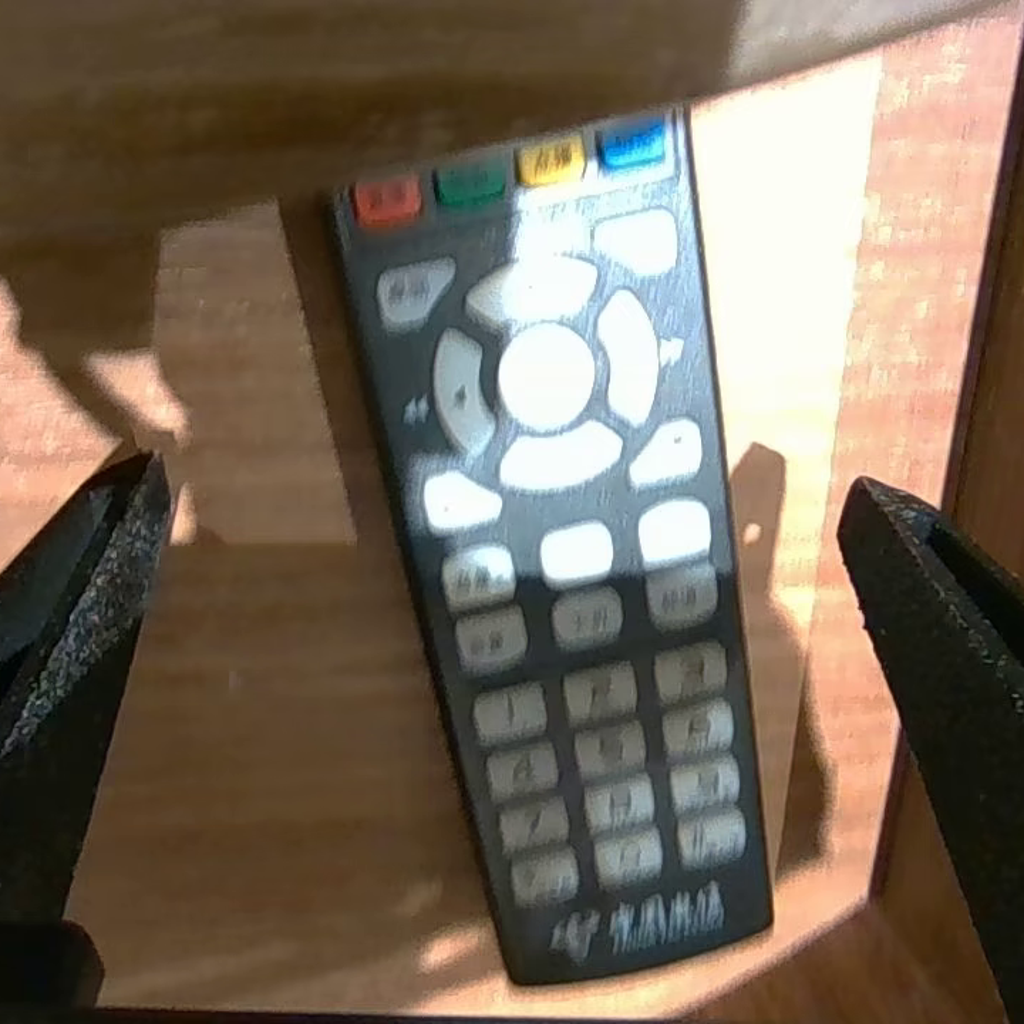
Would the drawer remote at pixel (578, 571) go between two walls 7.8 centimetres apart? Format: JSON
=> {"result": true}
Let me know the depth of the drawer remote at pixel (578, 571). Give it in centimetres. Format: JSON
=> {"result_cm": 14.6}
